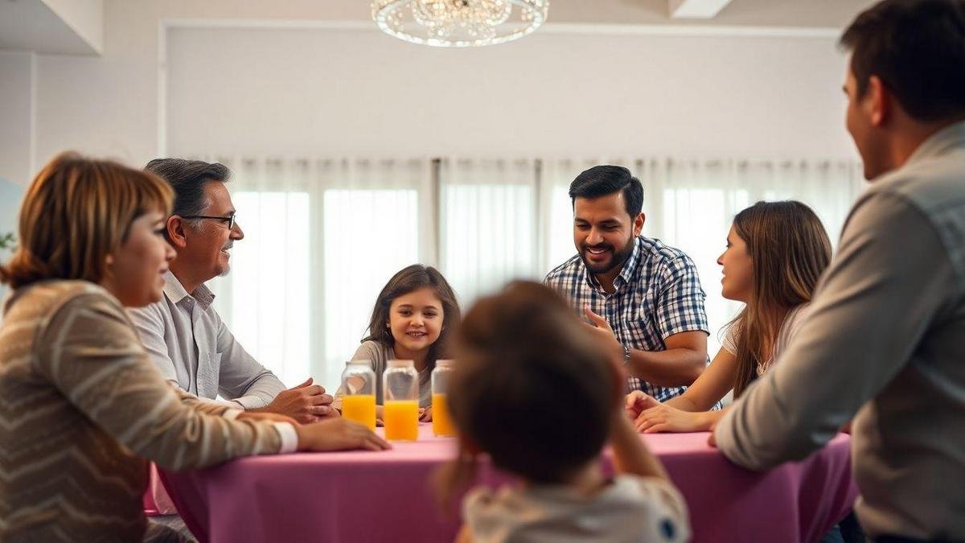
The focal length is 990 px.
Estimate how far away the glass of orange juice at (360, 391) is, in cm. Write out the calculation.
Opposite edges: (358, 361), (360, 423)
Physical span ~ 13.6 cm
Span in pixels = sqrt((360 - 358)**2 + (423 - 361)**2) = 62 px
Distance = focal length * physical span / span in pixels = 990 * 13.6 / 62 = 217.2 cm
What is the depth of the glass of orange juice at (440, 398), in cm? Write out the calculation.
Opposite edges: (440, 359), (443, 436)
Physical span ~ 16.9 cm
Span in pixels = sqrt((443 - 440)**2 + (436 - 359)**2) = 77 px
Distance = focal length * physical span / span in pixels = 990 * 16.9 / 77 = 217.3 cm
